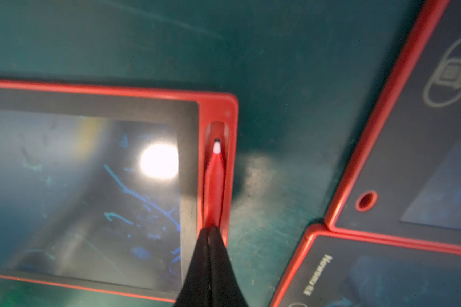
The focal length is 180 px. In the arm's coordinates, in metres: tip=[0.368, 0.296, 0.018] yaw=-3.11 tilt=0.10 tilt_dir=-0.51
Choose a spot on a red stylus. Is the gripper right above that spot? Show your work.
Red stylus: pixel (214, 171)
Going straight down, the gripper lands at: (215, 229)
Error right in the picture ≈ -0.002 m
Error up in the picture ≈ 0.040 m
Picture right, in the arm's axes = (cos(yaw), sin(yaw)) = (cos(-3.11), sin(-3.11)) = (-1.000, -0.032)
Picture up, in the arm's axes = (-sin(yaw), cos(yaw)) = (0.032, -1.000)
Move = error right × picture right + error up × picture up = -0.002 × (-1.000, -0.032) + 0.040 × (0.032, -1.000) = (0.003, -0.040) m
Target = tip + move = (0.368, 0.296) + (0.003, -0.040) = (0.371, 0.256) m
Distance to move = √(0.003² + (-0.040)²) = 0.040 m
Lined up (within 0.02 m)? 0.040 ≥ 0.02, so no
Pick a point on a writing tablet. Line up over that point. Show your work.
Writing tablet: pixel (397, 197)
Going straight down, the gripper lands at: (215, 229)
Error right in the picture ≈ 0.083 m
Error up in the picture ≈ 0.028 m
Picture right, in the arm's axes = (cos(yaw), sin(yaw)) = (cos(-3.11), sin(-3.11)) = (-1.000, -0.032)
Picture up, in the arm's axes = (-sin(yaw), cos(yaw)) = (0.032, -1.000)
Move = error right × picture right + error up × picture up = 0.083 × (-1.000, -0.032) + 0.028 × (0.032, -1.000) = (-0.082, -0.031) m
Target = tip + move = (0.368, 0.296) + (-0.082, -0.031) = (0.286, 0.265) m
Distance to move = √((-0.082)² + (-0.031)²) = 0.088 m
Already lined up (within 0.02 m)? 0.088 ≥ 0.02, so no
